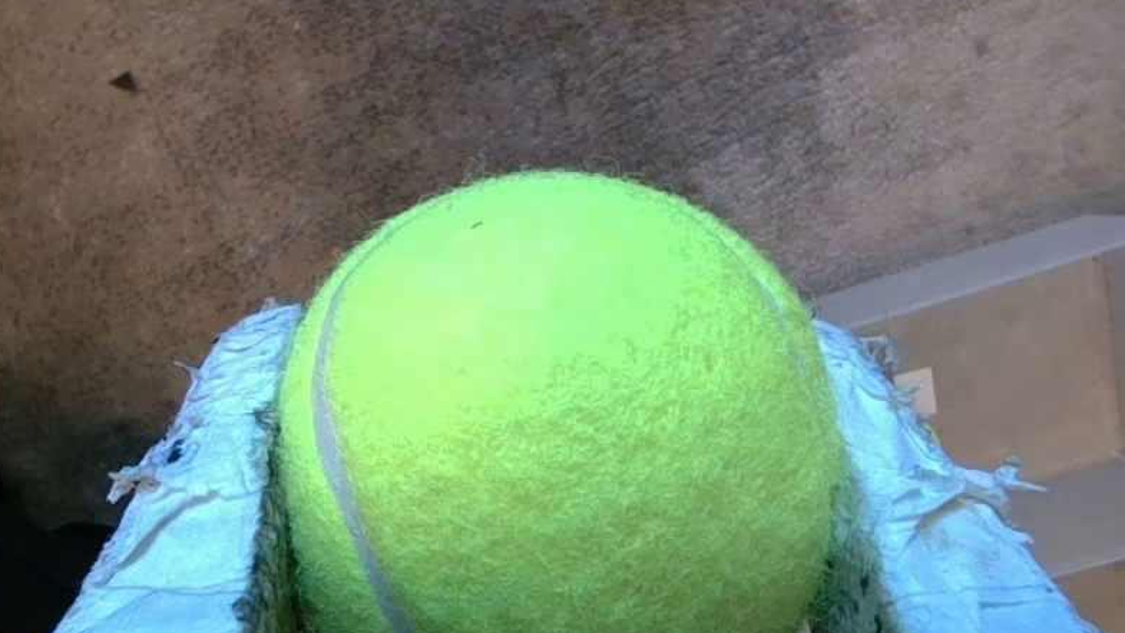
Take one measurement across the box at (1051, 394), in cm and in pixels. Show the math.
True size ≈ 18.6 cm
Endpoints: (1010, 241), (1097, 565)
Size in pixels = √((1097 - 1010)² + (565 - 241)²) = 335 px
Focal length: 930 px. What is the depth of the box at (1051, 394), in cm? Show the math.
Distance from the camera = focal length · true size / size in pixels = 930 · 18.6 / 335 = 51.6 cm
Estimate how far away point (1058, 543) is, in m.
0.522
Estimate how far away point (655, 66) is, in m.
0.489
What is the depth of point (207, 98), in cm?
49.7
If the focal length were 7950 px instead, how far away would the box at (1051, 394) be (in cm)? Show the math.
Distance from the camera = focal length · true size / size in pixels = 7950 · 18.6 / 335 = 441.4 cm
